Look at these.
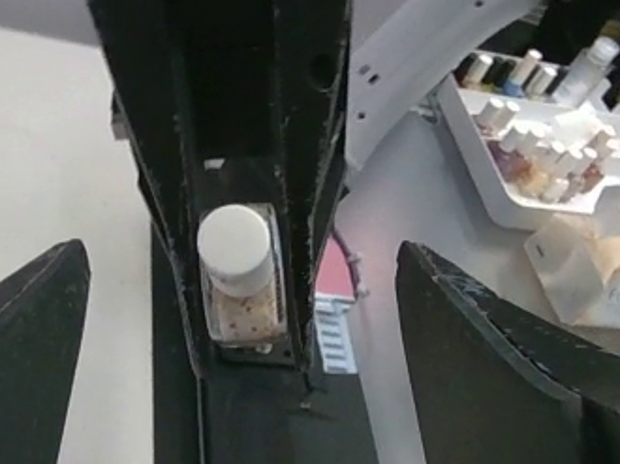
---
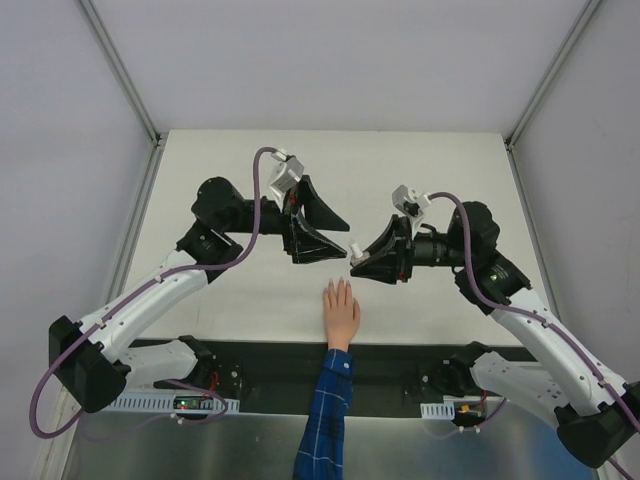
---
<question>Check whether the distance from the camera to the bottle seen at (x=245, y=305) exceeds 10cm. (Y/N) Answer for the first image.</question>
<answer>Y</answer>
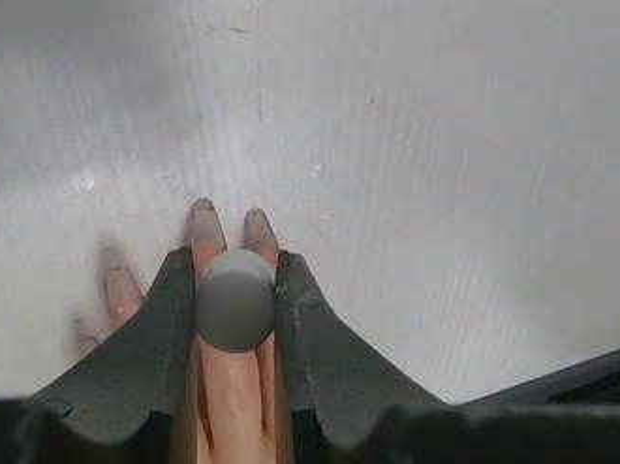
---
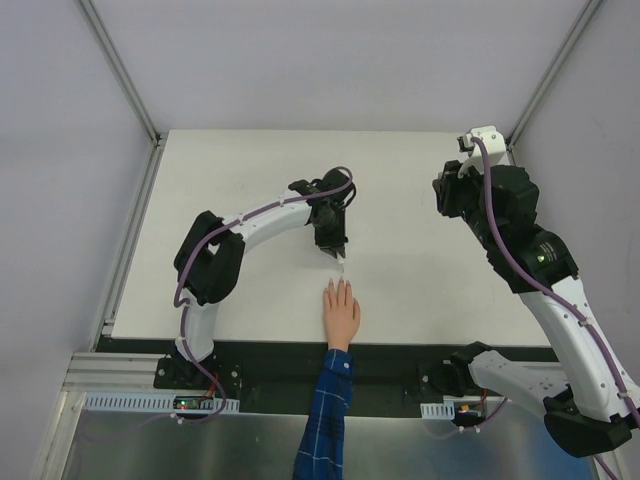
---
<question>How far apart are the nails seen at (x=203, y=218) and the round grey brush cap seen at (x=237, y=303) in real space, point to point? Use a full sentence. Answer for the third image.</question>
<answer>The direct distance between the nails seen at (x=203, y=218) and the round grey brush cap seen at (x=237, y=303) works out to 8.5cm.</answer>
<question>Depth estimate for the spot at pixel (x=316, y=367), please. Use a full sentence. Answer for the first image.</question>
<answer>Looking through the camera, the spot at pixel (x=316, y=367) is about 58.9cm away.</answer>
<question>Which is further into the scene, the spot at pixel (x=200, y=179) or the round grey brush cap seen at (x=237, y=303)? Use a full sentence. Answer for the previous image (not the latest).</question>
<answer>Looking at the spot at pixel (x=200, y=179) and the round grey brush cap seen at (x=237, y=303), the one further back is the spot at pixel (x=200, y=179).</answer>
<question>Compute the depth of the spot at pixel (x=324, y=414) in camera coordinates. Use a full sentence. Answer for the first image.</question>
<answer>Looking through the camera, the spot at pixel (x=324, y=414) is about 56.6cm away.</answer>
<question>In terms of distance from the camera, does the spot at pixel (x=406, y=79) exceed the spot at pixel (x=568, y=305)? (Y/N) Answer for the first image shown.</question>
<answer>N</answer>
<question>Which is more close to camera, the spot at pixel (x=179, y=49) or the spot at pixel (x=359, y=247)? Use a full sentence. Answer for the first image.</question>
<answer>The spot at pixel (x=179, y=49) and the spot at pixel (x=359, y=247) differ in depth, and the closer of them is the spot at pixel (x=179, y=49).</answer>
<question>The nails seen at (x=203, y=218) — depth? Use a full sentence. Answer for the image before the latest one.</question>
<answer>The camera sees the nails seen at (x=203, y=218) at a depth of 20.7cm.</answer>
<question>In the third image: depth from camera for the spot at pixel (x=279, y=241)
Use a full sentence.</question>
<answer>Relative to the camera, the spot at pixel (x=279, y=241) sits at a depth of 23.1cm.</answer>
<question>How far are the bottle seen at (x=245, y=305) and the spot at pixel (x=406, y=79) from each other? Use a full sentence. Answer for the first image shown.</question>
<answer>The 3D distance between the bottle seen at (x=245, y=305) and the spot at pixel (x=406, y=79) comes to 35.7cm.</answer>
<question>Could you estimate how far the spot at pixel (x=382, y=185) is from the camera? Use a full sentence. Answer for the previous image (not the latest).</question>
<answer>The spot at pixel (x=382, y=185) has a depth from the camera of 23.0cm.</answer>
